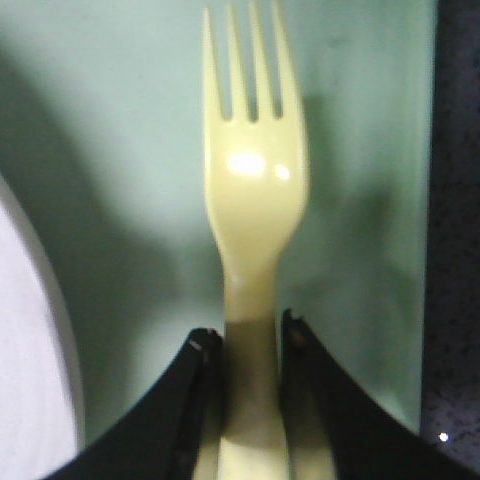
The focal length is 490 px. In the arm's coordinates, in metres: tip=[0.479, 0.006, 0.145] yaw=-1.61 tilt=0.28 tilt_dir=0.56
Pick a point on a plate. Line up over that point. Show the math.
Plate: pixel (4, 414)
Going straight down, the gripper lands at: (252, 363)
Offset right in the picture ≈ -0.082 m
Offset up in the picture ≈ -0.028 m
Picture right, in the arm's axes = (cos(yaw), sin(yaw)) = (cos(-1.61), sin(-1.61)) = (-0.039, -0.999)
Picture up, in the arm's axes = (-sin(yaw), cos(yaw)) = (0.999, -0.039)
Move = offset right × picture right + offset up × picture up = -0.082 × (-0.039, -0.999) + (-0.028) × (0.999, -0.039) = (-0.025, 0.083) m
Goal = tip + move = (0.479, 0.006) + (-0.025, 0.083) = (0.454, 0.089) m
Distance to move = √((-0.025)² + 0.083²) = 0.087 m
Lined up already (within 0.02 m)? 0.087 ≥ 0.02, so no
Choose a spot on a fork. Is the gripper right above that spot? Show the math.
Fork: pixel (257, 170)
Going straight down, the gripper lands at: (252, 363)
Offset right in the picture ≈ 0.002 m
Offset up in the picture ≈ 0.045 m
Picture right, in the arm's axes = (cos(yaw), sin(yaw)) = (cos(-1.61), sin(-1.61)) = (-0.039, -0.999)
Picture up, in the arm's axes = (-sin(yaw), cos(yaw)) = (0.999, -0.039)
Move = offset right × picture right + offset up × picture up = 0.002 × (-0.039, -0.999) + 0.045 × (0.999, -0.039) = (0.045, -0.004) m
Goal = tip + move = (0.479, 0.006) + (0.045, -0.004) = (0.524, 0.002) m
Distance to move = √(0.045² + (-0.004)²) = 0.045 m
Lined up (within 0.02 m)? 0.045 ≥ 0.02, so no
